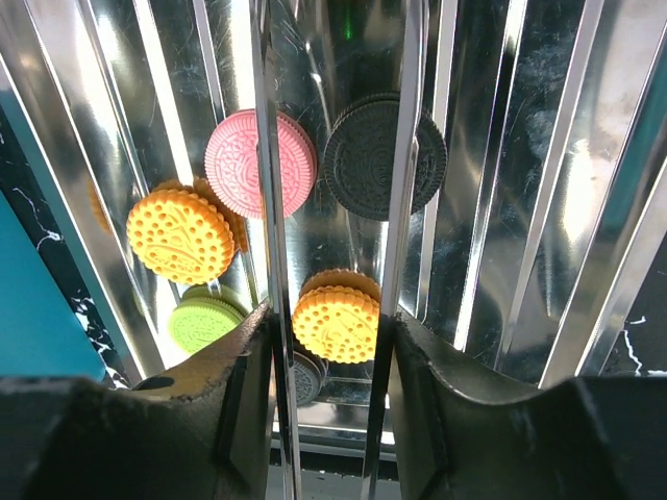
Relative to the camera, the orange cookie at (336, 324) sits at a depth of 20cm.
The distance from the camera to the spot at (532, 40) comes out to 13cm.
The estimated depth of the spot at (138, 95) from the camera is 16cm.
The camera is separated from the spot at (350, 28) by 14cm.
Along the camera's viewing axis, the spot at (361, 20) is 14cm out.
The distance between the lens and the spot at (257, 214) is 17cm.
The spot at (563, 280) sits 18cm from the camera.
